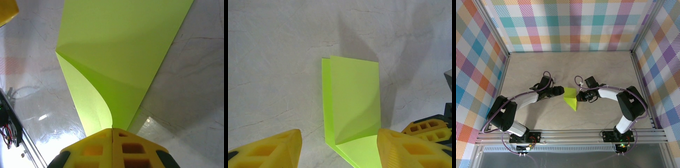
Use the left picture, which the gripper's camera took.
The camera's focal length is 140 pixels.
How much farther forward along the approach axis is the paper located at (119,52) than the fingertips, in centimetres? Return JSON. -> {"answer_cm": 4.4}
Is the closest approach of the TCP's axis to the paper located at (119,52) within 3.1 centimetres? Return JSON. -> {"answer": false}
